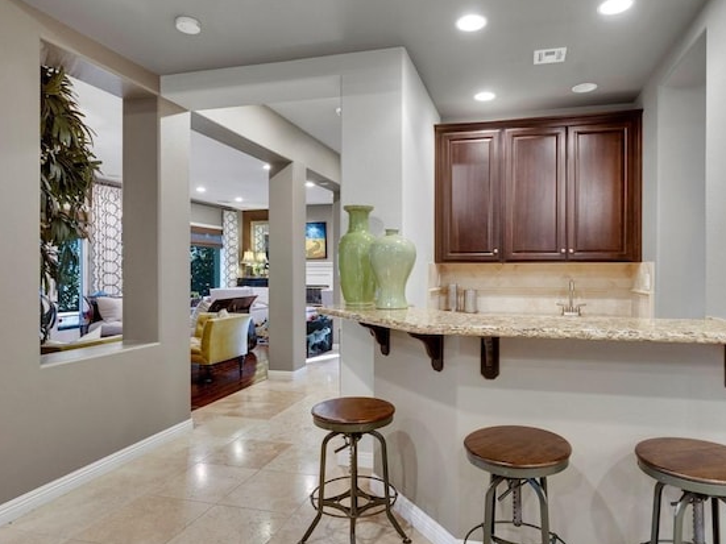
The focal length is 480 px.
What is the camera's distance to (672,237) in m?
3.36

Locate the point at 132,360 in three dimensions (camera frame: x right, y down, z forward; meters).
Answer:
(-1.57, 0.60, 3.32)

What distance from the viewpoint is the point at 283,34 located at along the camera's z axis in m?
2.95

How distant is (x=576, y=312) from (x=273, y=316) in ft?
10.6

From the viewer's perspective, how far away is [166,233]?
3645 mm

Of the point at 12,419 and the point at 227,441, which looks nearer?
the point at 12,419

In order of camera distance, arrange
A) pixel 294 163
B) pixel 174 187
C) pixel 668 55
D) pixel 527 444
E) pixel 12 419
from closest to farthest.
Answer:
1. pixel 527 444
2. pixel 12 419
3. pixel 668 55
4. pixel 174 187
5. pixel 294 163

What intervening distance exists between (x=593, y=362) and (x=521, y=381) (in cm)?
30

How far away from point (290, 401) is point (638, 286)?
3.29 m

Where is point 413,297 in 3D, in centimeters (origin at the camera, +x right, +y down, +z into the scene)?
(35, 18, 340)

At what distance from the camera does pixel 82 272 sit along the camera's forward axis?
27.3ft

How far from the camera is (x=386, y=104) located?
3052mm

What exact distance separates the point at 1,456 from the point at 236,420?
1.88 m

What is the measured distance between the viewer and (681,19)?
8.75ft

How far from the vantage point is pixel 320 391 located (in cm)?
506

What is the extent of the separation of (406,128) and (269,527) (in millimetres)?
2421

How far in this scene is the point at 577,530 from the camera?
197 centimetres

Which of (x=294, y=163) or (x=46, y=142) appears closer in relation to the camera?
(x=46, y=142)

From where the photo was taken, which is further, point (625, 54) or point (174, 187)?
point (174, 187)

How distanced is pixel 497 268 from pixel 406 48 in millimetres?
2179

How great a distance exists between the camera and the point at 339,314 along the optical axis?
2.40 metres

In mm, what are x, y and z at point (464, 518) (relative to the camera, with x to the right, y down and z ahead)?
(448, 1086, 2095)

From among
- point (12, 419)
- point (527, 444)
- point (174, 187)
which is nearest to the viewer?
point (527, 444)
